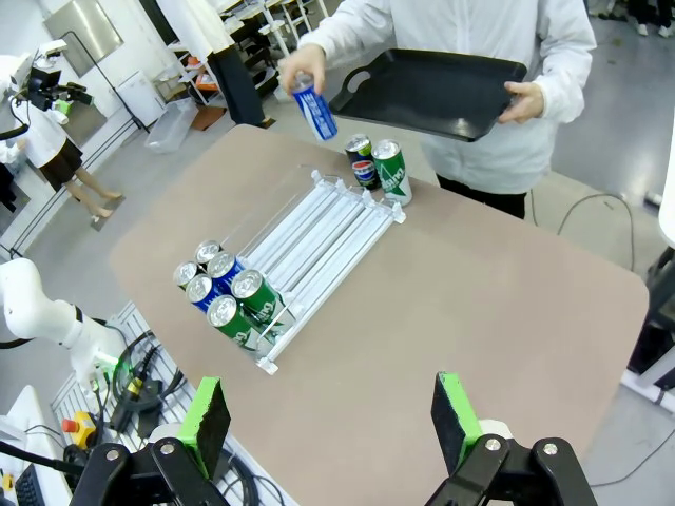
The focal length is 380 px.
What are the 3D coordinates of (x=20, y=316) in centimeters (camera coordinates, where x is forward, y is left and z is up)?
(62.5, 69.7, -12.4)

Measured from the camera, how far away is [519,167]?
2.560ft

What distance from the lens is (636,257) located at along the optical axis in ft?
4.450

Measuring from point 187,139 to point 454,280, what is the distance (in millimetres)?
3164

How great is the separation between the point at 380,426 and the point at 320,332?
0.191 meters

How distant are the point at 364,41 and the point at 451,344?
61.9 centimetres

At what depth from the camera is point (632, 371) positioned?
44.94 inches

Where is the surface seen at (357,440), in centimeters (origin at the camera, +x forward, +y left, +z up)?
(51.3, -2.7, -26.0)

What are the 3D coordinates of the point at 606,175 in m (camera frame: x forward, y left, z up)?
(1.621, -1.406, 0.444)

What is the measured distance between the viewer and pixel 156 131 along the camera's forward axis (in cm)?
307.2

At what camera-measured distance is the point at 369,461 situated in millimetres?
490

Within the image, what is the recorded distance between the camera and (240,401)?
1.986 feet

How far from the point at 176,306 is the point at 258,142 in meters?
0.516

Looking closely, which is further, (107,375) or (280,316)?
(107,375)

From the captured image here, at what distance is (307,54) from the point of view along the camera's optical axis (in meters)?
0.620

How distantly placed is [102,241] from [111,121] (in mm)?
1698

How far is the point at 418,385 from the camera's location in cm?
53.3

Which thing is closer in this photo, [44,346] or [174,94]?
[44,346]

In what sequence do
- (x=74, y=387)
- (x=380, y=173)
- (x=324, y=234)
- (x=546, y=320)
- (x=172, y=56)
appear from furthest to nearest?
(x=172, y=56), (x=74, y=387), (x=324, y=234), (x=380, y=173), (x=546, y=320)

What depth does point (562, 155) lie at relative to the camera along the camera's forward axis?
1.780 meters

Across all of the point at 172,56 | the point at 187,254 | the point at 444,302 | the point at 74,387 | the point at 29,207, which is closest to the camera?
the point at 444,302

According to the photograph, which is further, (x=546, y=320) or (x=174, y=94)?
(x=174, y=94)

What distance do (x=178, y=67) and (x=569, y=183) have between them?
3.395 meters
